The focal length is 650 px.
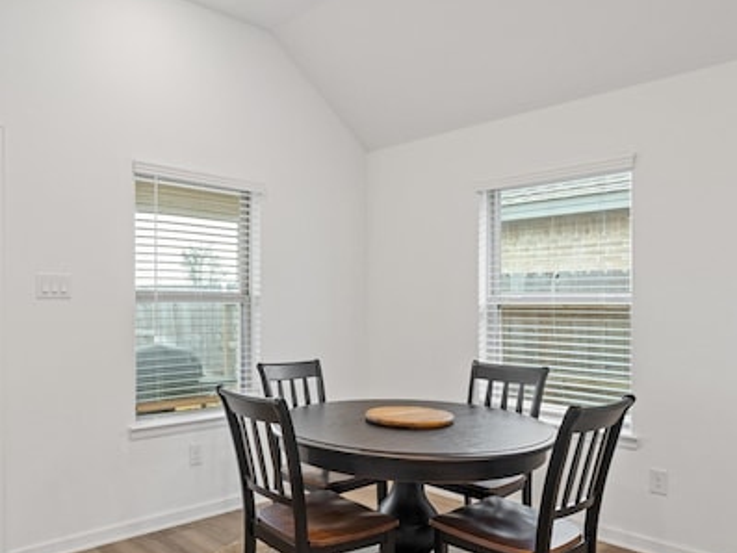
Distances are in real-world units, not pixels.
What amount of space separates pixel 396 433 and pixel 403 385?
2062mm

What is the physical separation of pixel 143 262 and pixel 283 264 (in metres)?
1.01

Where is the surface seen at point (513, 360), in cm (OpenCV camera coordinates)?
(87, 53, 411)

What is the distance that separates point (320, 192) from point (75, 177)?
176 cm

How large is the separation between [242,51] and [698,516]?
3.54 metres

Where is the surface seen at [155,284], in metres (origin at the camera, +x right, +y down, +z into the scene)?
(-1.19, 0.05, 3.48)

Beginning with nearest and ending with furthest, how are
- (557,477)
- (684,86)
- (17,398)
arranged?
1. (557,477)
2. (17,398)
3. (684,86)

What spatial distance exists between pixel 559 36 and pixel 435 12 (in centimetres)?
66

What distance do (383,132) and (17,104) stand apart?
243 centimetres

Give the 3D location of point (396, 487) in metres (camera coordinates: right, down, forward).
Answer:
(0.12, 0.93, 2.82)

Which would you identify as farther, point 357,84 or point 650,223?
point 357,84

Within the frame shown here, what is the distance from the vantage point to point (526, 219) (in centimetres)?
407

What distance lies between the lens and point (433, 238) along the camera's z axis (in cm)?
441

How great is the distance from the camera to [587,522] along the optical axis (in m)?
2.28

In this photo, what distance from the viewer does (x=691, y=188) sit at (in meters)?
3.38

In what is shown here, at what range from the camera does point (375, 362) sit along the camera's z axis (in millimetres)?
4708

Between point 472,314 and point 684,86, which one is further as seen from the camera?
point 472,314

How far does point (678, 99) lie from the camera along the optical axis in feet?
11.3

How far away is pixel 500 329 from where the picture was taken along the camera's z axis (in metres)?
4.17

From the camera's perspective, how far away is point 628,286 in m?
3.63

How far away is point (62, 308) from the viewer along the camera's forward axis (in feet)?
10.0

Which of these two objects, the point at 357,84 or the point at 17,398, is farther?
the point at 357,84

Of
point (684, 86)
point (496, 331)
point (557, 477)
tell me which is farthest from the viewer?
point (496, 331)
